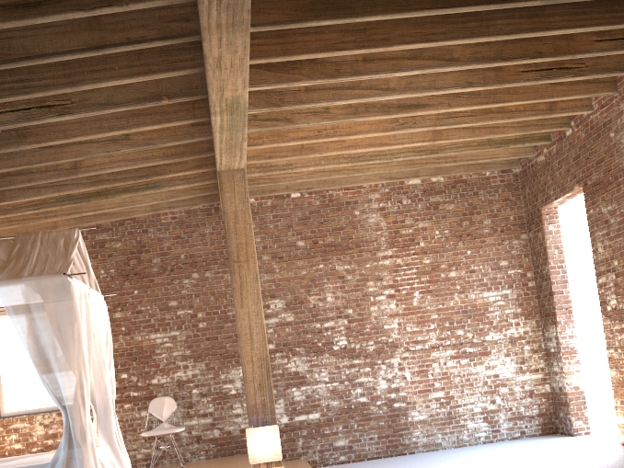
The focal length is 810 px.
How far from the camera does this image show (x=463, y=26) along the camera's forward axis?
658cm

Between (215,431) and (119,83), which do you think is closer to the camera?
(119,83)

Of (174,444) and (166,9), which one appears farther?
(174,444)

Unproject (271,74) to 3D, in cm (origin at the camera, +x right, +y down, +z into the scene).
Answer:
(-35, -133, 699)

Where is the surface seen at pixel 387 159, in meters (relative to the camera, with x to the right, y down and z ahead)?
(0.92, -0.89, 10.01)

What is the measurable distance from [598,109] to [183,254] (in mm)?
5380

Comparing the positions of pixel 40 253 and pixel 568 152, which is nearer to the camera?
pixel 40 253

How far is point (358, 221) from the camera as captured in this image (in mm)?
11114

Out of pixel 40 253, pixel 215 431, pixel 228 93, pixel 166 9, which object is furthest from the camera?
pixel 215 431

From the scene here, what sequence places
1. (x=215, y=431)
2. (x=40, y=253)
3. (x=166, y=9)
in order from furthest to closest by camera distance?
(x=215, y=431) → (x=40, y=253) → (x=166, y=9)

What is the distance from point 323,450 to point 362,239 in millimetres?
2878

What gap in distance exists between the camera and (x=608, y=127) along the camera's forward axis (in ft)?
28.7

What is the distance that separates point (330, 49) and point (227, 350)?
17.3 feet

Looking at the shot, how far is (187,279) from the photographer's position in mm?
10771

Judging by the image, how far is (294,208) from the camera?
11062mm

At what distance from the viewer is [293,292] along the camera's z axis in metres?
10.9

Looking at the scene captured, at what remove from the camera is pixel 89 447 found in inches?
274

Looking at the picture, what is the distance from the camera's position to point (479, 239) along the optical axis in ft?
36.8

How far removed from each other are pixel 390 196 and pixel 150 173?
11.7 ft

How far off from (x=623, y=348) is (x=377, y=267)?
3.46 m

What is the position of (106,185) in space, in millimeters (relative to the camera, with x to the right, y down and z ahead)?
(-2274, -531, 9063)

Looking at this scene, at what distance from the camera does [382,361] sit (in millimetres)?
10800

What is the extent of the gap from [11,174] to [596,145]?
623 centimetres
